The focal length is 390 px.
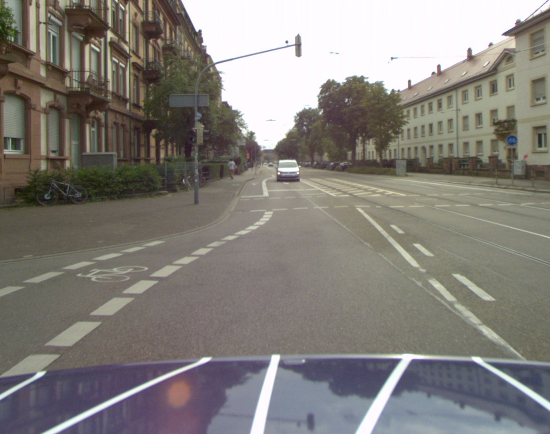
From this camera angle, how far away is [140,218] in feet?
39.6

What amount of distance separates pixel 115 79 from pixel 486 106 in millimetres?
35912

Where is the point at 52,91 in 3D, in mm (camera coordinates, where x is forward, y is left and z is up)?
(15171, 8974, 5084)

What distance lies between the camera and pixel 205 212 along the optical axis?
13.7 meters

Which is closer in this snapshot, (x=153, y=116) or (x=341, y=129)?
(x=153, y=116)

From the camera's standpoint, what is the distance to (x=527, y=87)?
969 inches

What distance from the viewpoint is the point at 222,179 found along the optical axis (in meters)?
32.4

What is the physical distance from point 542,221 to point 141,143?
80.0ft

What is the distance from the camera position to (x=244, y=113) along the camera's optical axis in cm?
2702

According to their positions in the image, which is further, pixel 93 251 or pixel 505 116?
pixel 505 116

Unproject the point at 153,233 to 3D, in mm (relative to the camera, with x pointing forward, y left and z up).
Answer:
(9893, 3028, -372)

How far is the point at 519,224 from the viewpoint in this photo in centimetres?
985

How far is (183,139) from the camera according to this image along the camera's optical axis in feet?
80.6

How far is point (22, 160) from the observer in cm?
1350

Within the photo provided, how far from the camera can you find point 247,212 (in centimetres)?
1359

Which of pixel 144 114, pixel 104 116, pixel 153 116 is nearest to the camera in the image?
pixel 104 116

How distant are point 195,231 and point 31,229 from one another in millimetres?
4145

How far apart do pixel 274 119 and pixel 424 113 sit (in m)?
23.9

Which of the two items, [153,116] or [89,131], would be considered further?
[153,116]

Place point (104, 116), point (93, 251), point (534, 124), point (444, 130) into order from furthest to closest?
1. point (444, 130)
2. point (534, 124)
3. point (104, 116)
4. point (93, 251)

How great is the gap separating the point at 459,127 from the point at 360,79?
14.2 metres

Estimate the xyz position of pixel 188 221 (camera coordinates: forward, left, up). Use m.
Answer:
(11.75, 2.59, -0.07)

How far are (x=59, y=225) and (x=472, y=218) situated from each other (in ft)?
36.6
